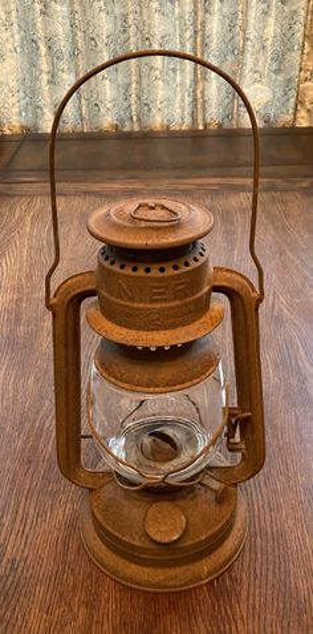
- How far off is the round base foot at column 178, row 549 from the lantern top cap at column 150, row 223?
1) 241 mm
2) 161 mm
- 1) 241 mm
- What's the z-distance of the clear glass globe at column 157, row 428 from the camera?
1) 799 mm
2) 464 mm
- 1) 799 mm
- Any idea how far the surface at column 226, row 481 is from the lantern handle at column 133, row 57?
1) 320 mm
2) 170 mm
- 1) 320 mm
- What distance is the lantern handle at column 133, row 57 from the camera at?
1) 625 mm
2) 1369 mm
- 1) 625 mm
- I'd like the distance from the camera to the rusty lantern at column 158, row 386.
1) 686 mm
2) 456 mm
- 1) 686 mm
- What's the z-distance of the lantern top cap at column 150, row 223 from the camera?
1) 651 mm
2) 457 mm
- 1) 651 mm
